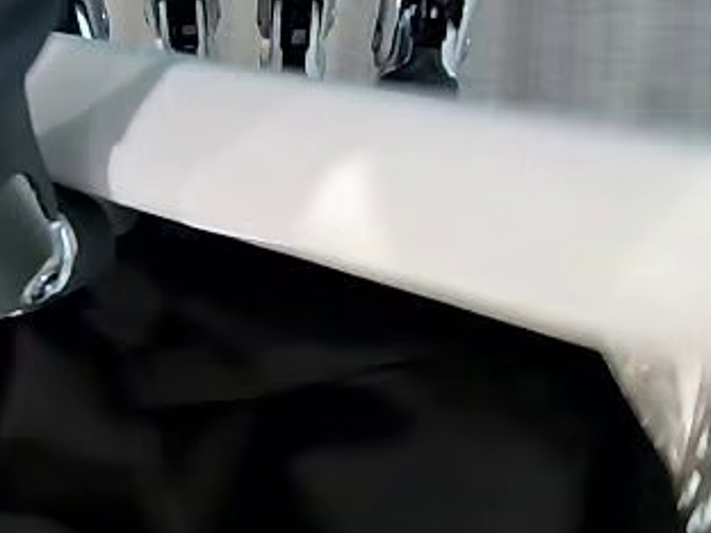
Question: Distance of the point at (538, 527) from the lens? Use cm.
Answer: Close to 14 centimeters.

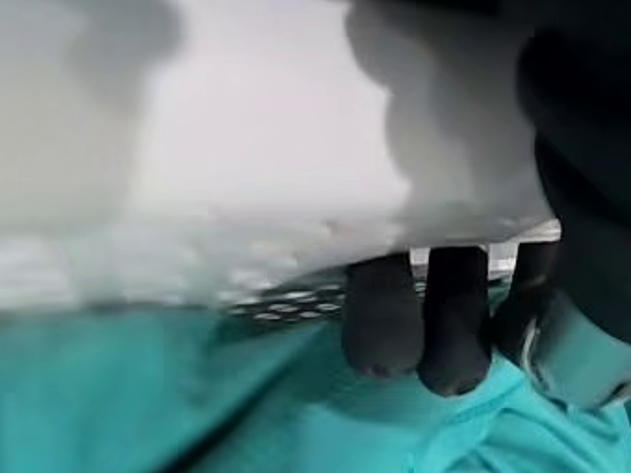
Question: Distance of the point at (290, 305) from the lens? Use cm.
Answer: Close to 15 centimeters.

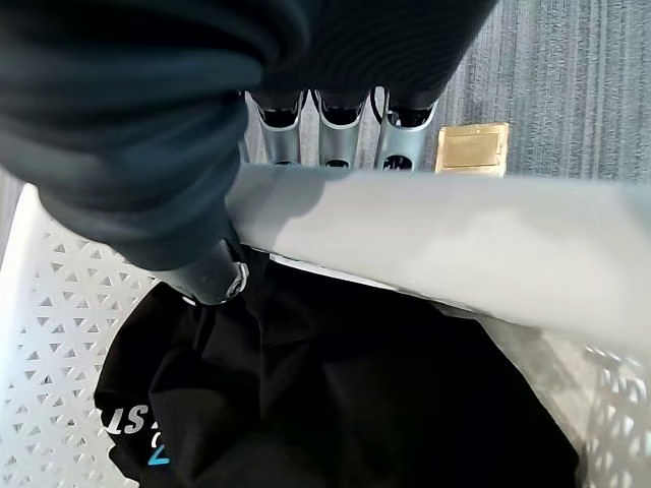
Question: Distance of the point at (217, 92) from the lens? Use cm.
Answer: Close to 5 centimeters.

